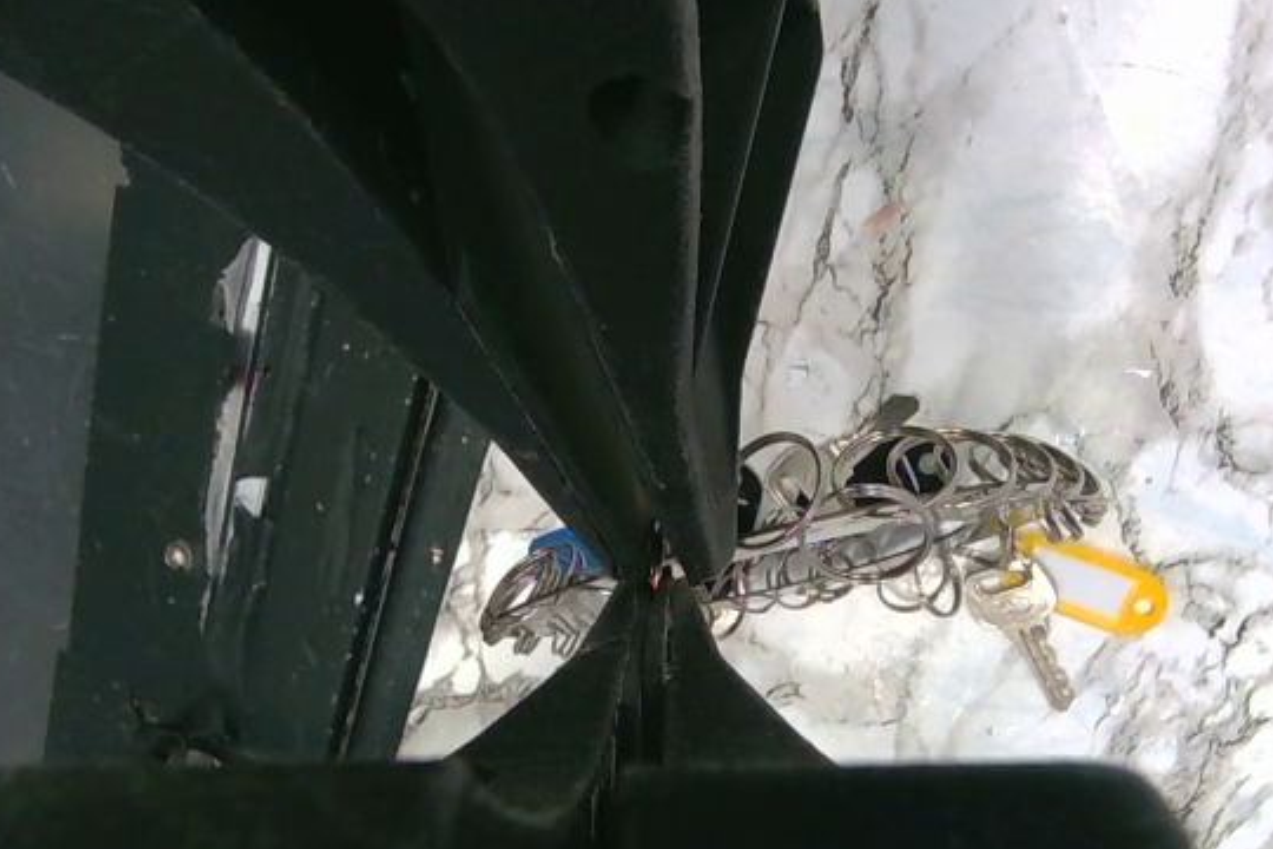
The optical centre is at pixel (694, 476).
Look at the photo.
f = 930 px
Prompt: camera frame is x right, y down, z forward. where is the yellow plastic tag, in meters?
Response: (0.122, 0.034, 0.274)

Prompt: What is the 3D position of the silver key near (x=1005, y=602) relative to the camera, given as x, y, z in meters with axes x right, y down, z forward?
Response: (0.094, 0.038, 0.279)

